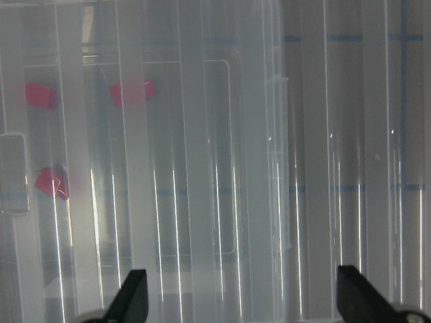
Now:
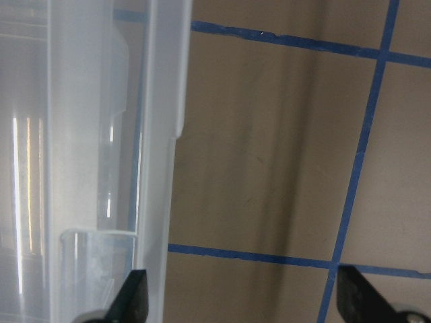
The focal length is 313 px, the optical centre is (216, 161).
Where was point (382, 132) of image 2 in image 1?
[414, 87]
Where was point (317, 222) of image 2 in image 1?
[384, 156]
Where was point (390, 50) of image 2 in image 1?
[407, 33]
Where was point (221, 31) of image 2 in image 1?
[298, 39]
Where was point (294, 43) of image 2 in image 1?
[345, 39]
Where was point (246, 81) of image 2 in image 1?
[319, 67]
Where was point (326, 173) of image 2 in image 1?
[383, 120]
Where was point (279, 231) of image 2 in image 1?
[358, 167]
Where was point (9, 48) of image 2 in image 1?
[169, 69]
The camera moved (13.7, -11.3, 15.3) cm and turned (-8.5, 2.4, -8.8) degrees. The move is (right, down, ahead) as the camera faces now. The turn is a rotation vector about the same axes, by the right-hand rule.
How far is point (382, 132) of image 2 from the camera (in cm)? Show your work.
Match in image 1: (414, 87)
Lens distortion: small
Without the rotation = (414, 87) rotated by (8.5, -2.4, 8.8) degrees = (416, 70)
Disparity in y = 70 − 132 = -62 px
Pixels from centre = 70 − 161 = -91 px
Depth = (focal length × move down − pixels from centre × move ahead) / disparity = (313 × (-11.3) − (-91) × 15.3) / (-62) = (-3536.9 − (-1392.3)) / (-62) = -2144.6 / (-62) = 34.6 cm
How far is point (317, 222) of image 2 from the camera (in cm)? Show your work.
Match in image 1: (384, 156)
Lens distortion: small
Without the rotation = (384, 156) rotated by (8.5, -2.4, 8.8) degrees = (371, 134)
Disparity in y = 134 − 222 = -88 px
Pixels from centre = 134 − 161 = -27 px
Depth = (focal length × move down − pixels from centre × move ahead) / disparity = (313 × (-11.3) − (-27) × 15.3) / (-88) = (-3536.9 − (-413.1)) / (-88) = -3123.8 / (-88) = 35.5 cm
